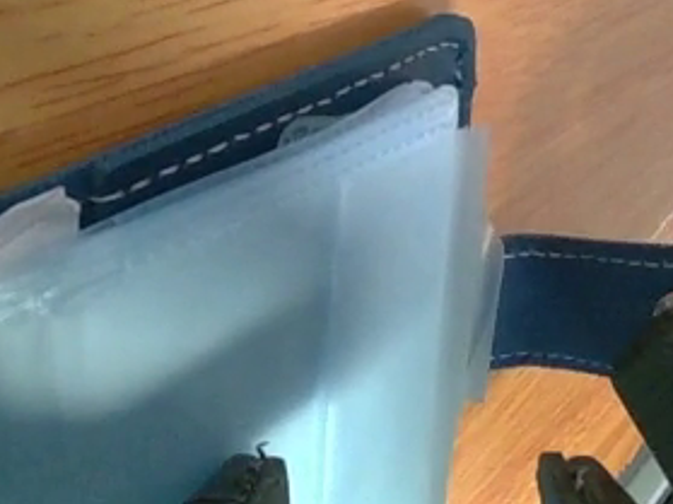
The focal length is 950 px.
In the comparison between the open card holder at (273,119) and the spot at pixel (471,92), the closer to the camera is the open card holder at (273,119).
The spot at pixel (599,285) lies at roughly 13.4cm from the camera.
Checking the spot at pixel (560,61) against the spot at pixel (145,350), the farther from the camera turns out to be the spot at pixel (560,61).
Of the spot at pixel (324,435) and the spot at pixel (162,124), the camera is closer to the spot at pixel (162,124).
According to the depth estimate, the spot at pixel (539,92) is 14.6cm from the camera.
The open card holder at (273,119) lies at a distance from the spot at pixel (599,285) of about 6.4cm.
